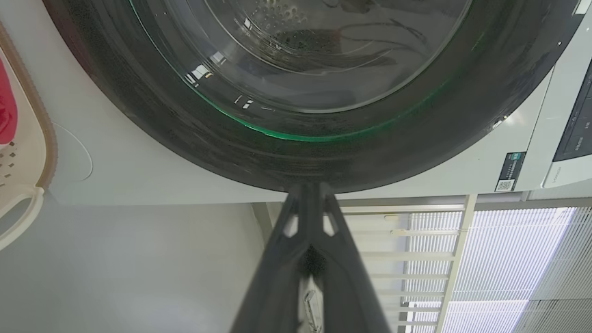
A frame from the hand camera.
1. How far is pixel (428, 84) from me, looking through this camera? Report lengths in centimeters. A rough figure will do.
33
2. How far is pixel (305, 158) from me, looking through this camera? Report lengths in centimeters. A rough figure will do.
38
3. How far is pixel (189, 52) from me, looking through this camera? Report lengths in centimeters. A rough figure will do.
35
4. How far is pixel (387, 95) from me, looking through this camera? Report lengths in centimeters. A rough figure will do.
34
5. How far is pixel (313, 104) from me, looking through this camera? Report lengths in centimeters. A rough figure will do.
38
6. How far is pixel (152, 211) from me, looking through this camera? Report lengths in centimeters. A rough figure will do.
86
